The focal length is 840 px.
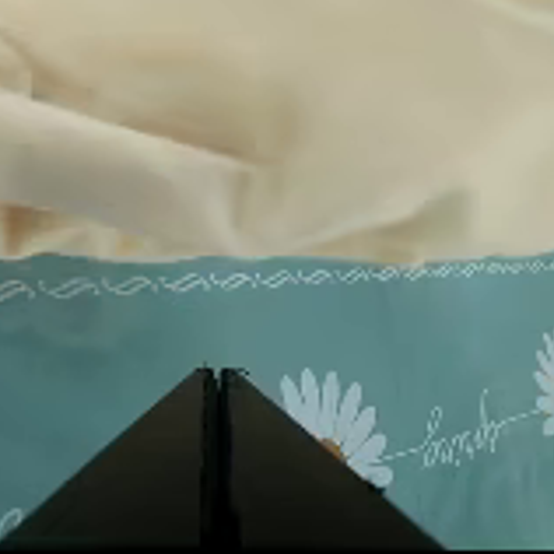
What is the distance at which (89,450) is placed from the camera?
373mm

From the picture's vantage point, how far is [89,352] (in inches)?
15.09

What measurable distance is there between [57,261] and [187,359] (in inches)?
3.35

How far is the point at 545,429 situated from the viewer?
0.667 m

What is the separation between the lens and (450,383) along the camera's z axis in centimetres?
58.8

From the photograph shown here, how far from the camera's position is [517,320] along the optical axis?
670 mm

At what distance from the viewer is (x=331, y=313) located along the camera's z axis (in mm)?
512

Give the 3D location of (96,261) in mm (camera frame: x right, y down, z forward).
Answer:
(-86, -8, 397)

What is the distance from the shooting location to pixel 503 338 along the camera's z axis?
2.132 feet

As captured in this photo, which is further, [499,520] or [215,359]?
[499,520]

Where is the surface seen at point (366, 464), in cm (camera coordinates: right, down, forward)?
(5.3, 11.2, 50.6)

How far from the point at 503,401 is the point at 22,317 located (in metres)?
0.393

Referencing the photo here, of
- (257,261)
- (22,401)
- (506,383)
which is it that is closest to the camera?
(22,401)

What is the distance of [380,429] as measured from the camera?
0.522 metres

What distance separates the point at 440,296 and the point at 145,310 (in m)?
0.261

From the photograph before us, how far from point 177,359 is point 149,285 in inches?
1.55

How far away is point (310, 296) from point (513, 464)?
23.2 centimetres

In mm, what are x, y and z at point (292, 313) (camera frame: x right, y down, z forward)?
(9, 21, 487)

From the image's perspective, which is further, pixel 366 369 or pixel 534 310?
pixel 534 310

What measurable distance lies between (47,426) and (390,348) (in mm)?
255

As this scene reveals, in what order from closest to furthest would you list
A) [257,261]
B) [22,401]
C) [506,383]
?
[22,401], [257,261], [506,383]

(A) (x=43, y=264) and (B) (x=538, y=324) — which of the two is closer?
(A) (x=43, y=264)

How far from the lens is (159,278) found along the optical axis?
42.2cm
